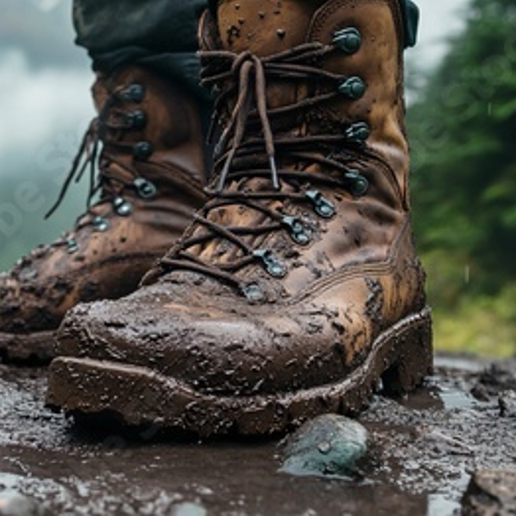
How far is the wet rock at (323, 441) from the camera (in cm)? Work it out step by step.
Opposite edges: (280, 445), (368, 445)
True size ≈ 3.9 cm
Apparent size = 368 - 280 = 88 px
Focal length ≈ 1640 px
Depth = focal length · true size / apparent size = 1640 · 3.9 / 88 = 72.7 cm
